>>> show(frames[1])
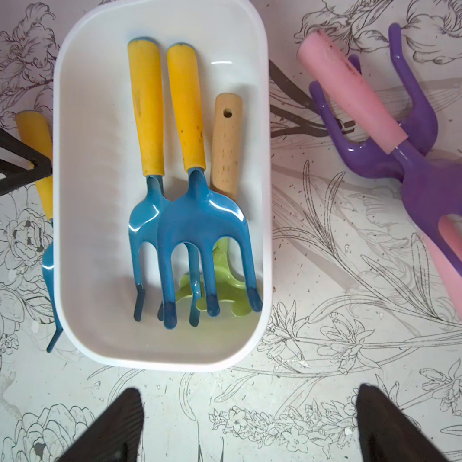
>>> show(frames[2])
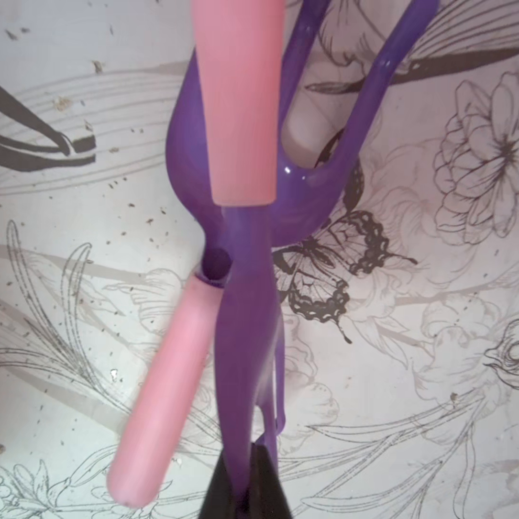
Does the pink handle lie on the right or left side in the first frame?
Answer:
right
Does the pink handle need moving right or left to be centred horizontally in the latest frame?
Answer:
right
